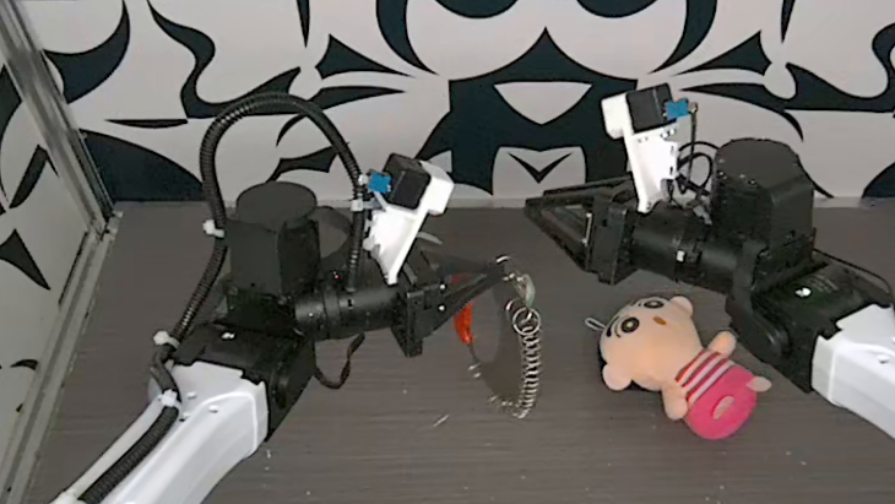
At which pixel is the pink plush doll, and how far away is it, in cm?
(651, 342), 100.4 cm
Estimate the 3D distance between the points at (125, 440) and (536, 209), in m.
0.369
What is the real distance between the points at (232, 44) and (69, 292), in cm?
40.1
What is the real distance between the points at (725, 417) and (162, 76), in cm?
77.6
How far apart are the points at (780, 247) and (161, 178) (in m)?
0.870
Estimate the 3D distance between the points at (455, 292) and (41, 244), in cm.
62.6
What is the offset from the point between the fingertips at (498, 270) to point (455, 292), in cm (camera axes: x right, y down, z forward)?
-3.6, 1.9, -0.9
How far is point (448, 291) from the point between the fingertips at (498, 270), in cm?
4.6
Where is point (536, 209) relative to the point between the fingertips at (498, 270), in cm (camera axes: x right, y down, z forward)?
3.1, -5.0, -1.7
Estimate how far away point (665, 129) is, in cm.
70.0
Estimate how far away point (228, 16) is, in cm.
107.0
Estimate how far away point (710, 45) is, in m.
1.123
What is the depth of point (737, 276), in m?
0.655
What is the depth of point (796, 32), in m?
1.103
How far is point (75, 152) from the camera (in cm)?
118.7
